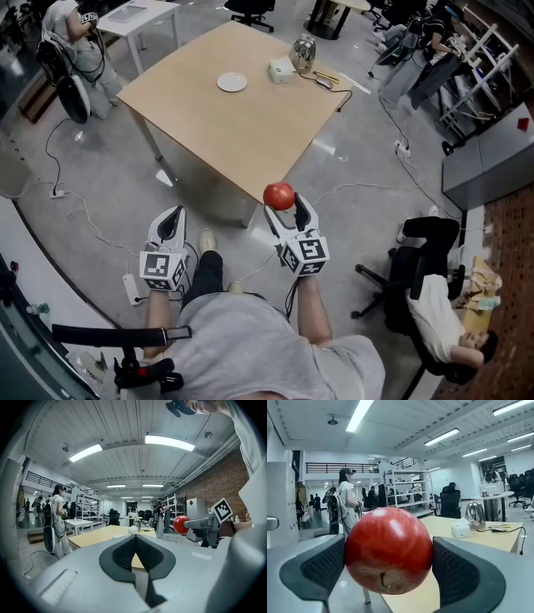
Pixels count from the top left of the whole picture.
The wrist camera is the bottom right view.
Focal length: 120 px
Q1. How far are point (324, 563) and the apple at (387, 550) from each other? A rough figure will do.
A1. 41mm.

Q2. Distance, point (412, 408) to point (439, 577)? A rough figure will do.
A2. 2885mm.

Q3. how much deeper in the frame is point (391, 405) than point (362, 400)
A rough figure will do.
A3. 608mm.

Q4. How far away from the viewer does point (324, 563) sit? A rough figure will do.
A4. 67mm.

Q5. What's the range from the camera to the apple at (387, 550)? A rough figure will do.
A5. 76mm.

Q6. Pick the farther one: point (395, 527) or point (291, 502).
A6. Point (291, 502).

